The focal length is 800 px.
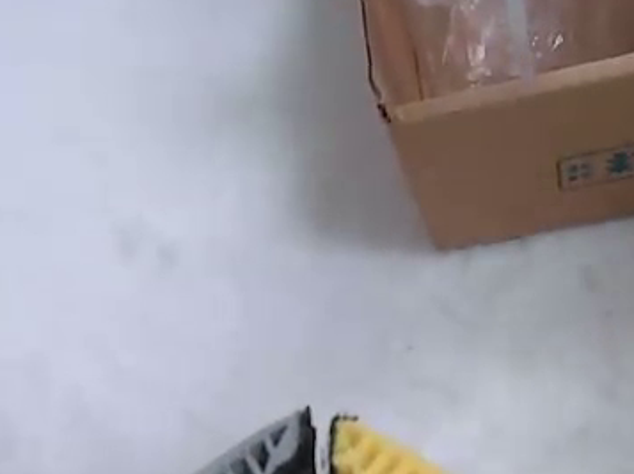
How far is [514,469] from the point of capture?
0.560 ft

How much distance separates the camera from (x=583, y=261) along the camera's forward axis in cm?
19.2

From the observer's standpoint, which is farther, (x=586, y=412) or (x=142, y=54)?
(x=142, y=54)

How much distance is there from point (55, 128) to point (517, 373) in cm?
19.0

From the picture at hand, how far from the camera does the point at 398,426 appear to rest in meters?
0.186

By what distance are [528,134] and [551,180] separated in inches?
0.73

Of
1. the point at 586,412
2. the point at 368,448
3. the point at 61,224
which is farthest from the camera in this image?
the point at 61,224

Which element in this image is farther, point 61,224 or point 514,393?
point 61,224

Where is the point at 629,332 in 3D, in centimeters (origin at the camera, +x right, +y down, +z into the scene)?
(7.1, 2.2, 17.9)

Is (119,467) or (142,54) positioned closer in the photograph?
(119,467)

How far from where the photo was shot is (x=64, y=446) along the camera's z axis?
217 mm

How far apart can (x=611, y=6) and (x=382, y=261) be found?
9.9 centimetres

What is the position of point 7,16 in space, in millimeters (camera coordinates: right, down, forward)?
(-125, -89, 343)

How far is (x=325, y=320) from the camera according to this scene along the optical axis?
209 mm

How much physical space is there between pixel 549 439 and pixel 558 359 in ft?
0.064

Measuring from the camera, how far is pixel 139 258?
0.245 m

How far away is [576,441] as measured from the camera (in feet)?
0.555

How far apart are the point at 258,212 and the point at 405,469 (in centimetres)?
13.4

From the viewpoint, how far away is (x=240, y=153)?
25.4cm

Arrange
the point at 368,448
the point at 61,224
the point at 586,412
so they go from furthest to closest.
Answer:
the point at 61,224 > the point at 586,412 > the point at 368,448

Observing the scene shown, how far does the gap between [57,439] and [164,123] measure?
110 mm

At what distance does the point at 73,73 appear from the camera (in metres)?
0.307

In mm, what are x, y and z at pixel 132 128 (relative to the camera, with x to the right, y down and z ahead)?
(-62, -36, 278)
